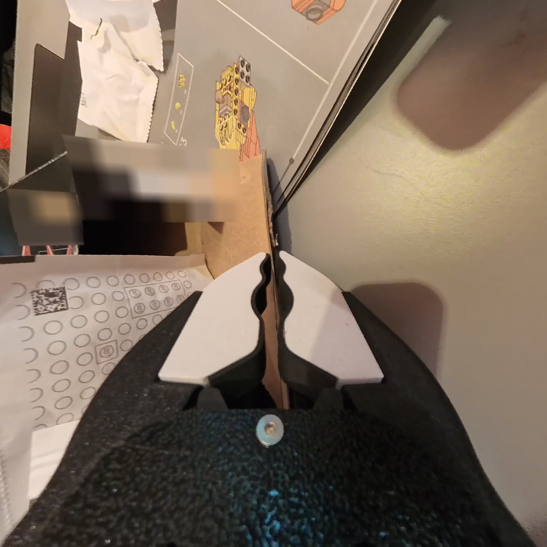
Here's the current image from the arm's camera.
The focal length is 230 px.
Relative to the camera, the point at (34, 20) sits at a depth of 277 millimetres.
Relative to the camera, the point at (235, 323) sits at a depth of 80 millimetres.
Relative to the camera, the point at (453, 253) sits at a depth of 111 millimetres.
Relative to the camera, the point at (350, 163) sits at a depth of 128 millimetres.
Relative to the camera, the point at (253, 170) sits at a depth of 143 millimetres.
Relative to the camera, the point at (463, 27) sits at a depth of 99 millimetres.
